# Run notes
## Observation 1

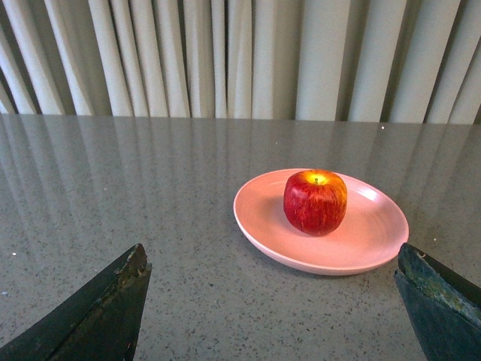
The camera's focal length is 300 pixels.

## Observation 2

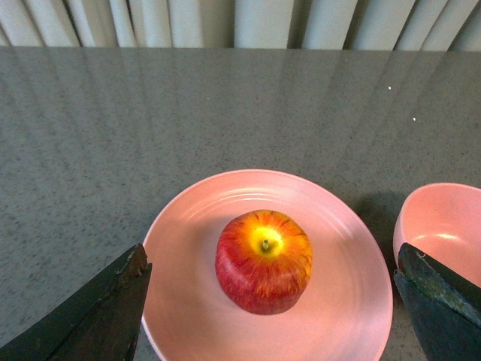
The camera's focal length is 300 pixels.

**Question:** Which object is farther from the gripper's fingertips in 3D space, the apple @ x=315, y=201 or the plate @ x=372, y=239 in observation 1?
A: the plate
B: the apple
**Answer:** A

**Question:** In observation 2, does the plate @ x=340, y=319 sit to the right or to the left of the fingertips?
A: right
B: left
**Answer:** A

